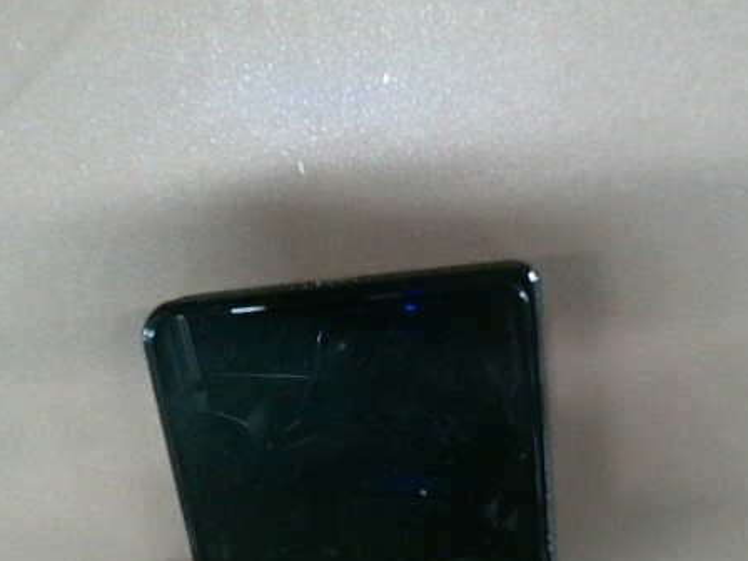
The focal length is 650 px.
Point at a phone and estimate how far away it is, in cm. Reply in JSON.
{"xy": [351, 421], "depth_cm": 11.7}
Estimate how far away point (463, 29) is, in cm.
10.6
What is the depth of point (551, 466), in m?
0.122
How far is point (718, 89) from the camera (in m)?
0.109
